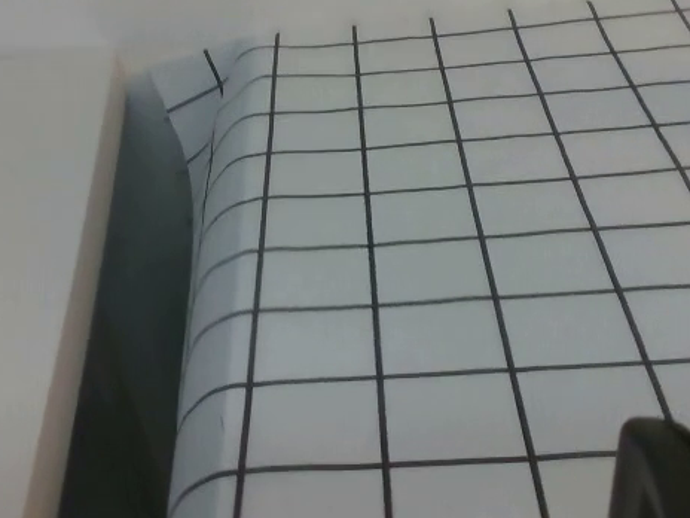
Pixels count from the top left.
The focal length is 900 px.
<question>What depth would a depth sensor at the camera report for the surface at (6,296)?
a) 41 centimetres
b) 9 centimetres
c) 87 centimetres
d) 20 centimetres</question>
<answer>a</answer>
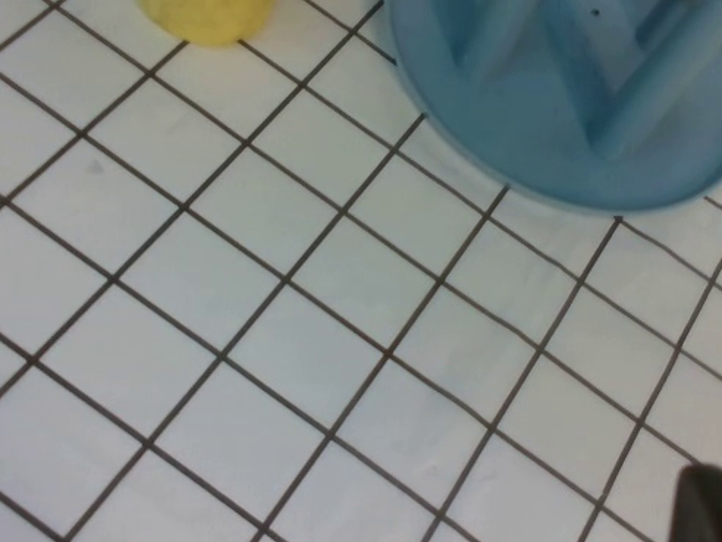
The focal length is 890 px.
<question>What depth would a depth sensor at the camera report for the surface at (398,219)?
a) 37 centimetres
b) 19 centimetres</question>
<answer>a</answer>
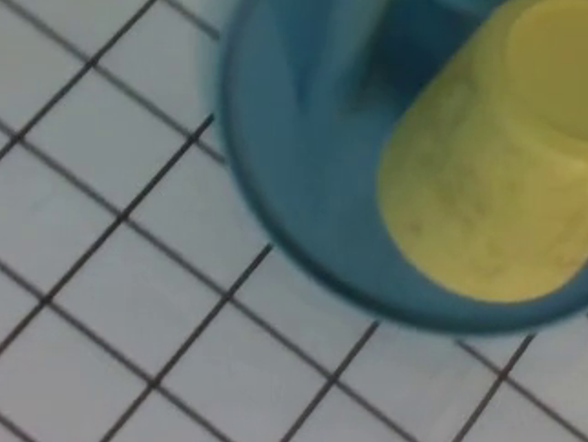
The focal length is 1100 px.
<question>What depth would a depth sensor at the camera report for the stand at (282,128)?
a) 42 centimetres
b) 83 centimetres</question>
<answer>a</answer>
